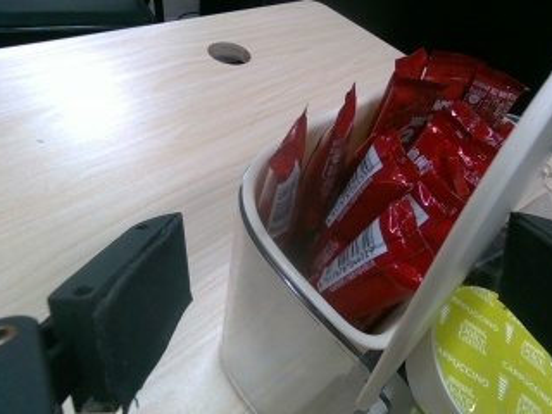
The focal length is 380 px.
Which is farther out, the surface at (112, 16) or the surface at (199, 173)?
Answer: surface at (112, 16)
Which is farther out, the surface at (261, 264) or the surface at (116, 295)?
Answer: surface at (261, 264)
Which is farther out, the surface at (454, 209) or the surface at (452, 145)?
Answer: surface at (452, 145)
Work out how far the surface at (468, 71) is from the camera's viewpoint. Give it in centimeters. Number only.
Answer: 17.3
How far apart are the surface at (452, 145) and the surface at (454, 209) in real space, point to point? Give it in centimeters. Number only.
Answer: 4.2
